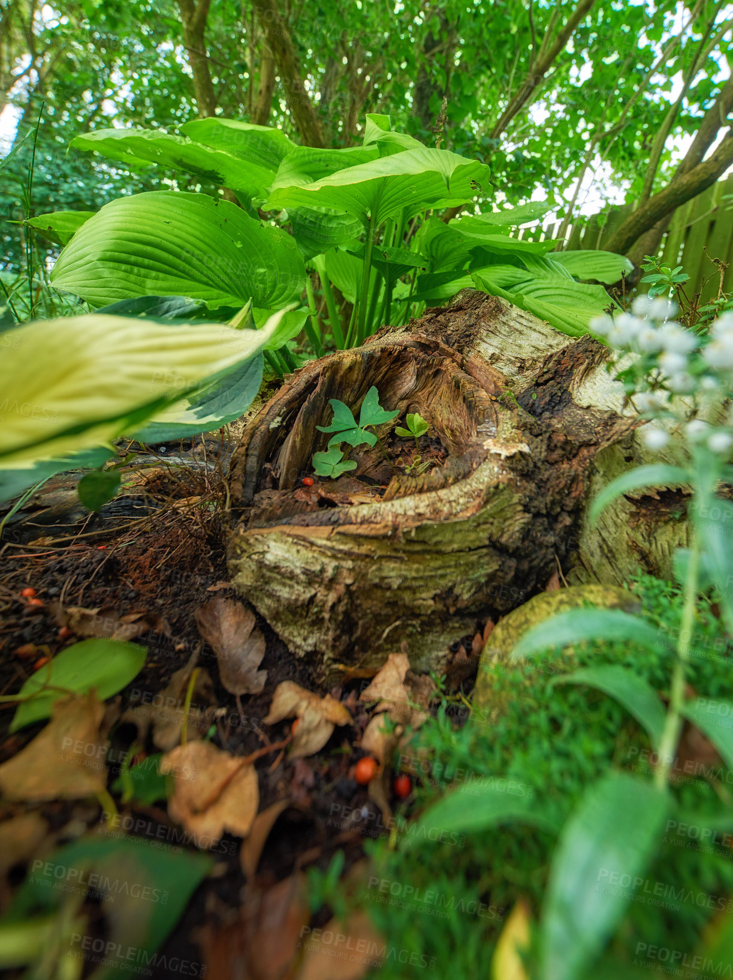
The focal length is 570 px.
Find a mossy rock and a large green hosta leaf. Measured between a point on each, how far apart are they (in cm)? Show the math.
Mossy rock: pixel (536, 616), depth ~ 36.9 cm
Large green hosta leaf: pixel (180, 254), depth ~ 60.1 cm
Difference across the image ~ 44.8 cm
Depth difference = 60.1 - 36.9 = 23.2 cm
Distance = sqrt(difference across the image**2 + depth difference**2) = sqrt(44.8**2 + 23.2**2) = 50.5 cm
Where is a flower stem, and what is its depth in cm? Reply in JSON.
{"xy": [678, 670], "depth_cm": 25.5}
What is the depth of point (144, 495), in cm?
59.1
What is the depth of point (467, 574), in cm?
40.6
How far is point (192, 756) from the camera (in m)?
0.322
